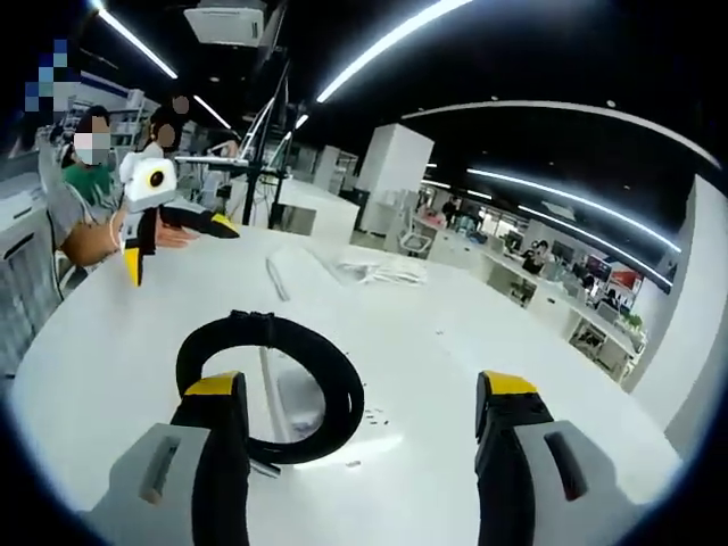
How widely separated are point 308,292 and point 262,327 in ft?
1.030

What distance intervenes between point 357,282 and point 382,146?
489.8 cm

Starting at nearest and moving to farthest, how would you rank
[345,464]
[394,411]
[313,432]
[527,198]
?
1. [313,432]
2. [345,464]
3. [394,411]
4. [527,198]

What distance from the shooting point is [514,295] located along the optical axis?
268.5cm

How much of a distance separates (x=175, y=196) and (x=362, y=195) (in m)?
4.758

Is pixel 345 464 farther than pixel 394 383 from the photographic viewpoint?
No

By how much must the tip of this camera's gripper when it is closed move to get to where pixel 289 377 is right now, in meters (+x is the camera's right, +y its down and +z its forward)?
(-0.054, 0.007, 0.001)

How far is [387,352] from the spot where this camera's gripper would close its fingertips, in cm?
19.2

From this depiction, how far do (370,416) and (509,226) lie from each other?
16.995 ft

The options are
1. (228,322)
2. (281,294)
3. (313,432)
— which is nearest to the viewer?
(228,322)

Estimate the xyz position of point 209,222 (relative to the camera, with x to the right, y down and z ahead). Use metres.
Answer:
(-0.210, -0.070, 0.280)

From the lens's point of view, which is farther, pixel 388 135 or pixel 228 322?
pixel 388 135

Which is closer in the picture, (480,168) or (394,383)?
(394,383)

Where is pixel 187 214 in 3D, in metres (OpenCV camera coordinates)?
(-0.247, -0.083, 0.267)

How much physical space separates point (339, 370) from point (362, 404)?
0.023m

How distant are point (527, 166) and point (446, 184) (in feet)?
6.669

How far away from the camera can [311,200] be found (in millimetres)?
2065

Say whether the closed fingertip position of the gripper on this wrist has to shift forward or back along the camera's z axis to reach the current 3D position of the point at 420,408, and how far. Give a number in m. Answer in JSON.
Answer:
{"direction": "forward", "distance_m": 0.097}

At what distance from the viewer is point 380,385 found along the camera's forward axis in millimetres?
247

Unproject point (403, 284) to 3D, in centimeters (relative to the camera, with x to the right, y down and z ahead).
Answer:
(9.9, 2.9, 57.4)

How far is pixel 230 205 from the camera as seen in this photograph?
181.8 centimetres

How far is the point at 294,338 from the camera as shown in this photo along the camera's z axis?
0.304 ft

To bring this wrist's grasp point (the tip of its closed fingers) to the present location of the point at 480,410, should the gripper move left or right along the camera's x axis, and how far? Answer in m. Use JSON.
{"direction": "right", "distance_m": 0.042}

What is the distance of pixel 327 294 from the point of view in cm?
41.4

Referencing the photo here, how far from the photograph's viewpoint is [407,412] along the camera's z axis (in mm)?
217

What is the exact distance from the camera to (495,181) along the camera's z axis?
14.242ft

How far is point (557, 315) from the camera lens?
1557mm
